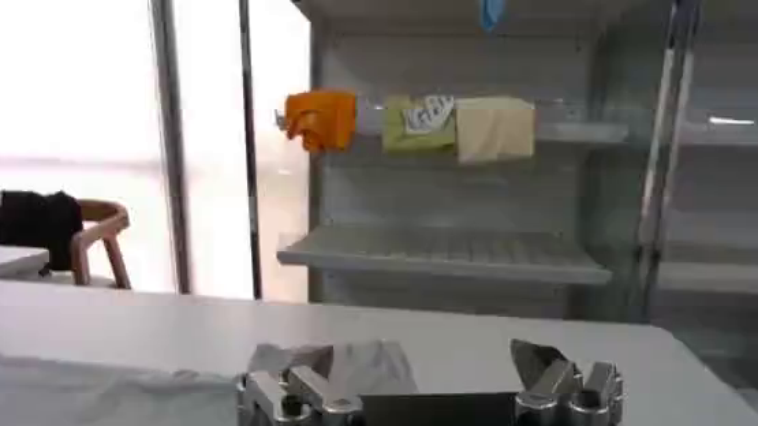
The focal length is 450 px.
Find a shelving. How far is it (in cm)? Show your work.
Position in the image: (462, 253)
Edges: (297, 242), (593, 261)
Size in the image = sqrt((593 - 297)^2 + (261 - 242)^2) = 297 px
Physical size ≈ 85.3 cm
Distance from the camera = focal length * physical size / size in the image = 450 * 85.3 / 297 = 129.2 cm
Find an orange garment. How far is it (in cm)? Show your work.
Position in the image: (320, 111)
Edges: (287, 121), (354, 121)
Size in the image = 354 - 287 = 67 px
Physical size ≈ 17.4 cm
Distance from the camera = focal length * physical size / size in the image = 450 * 17.4 / 67 = 116.9 cm
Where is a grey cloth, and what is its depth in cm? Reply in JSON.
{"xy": [74, 422], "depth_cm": 38.4}
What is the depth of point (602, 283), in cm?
116.4
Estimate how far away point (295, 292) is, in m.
1.824
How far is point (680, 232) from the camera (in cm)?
149.5
